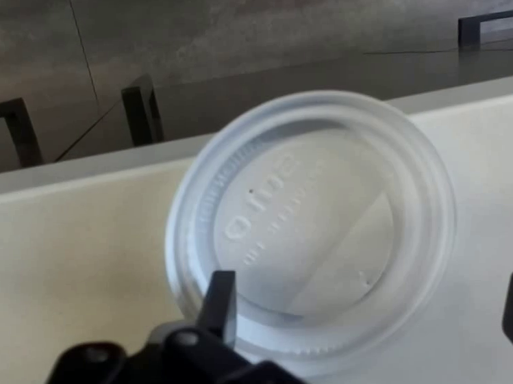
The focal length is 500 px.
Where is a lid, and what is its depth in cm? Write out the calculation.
Position in the image: (313, 207)
Edges: (201, 152), (425, 303)
Size in the image = sqrt((425 - 201)^2 + (303 - 152)^2) = 270 px
Real size: about 8.8 cm
Distance = focal length * real size / size in the image = 500 * 8.8 / 270 = 16.3 cm
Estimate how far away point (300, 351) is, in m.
0.170
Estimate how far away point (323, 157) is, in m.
0.160
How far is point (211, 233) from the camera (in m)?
0.161
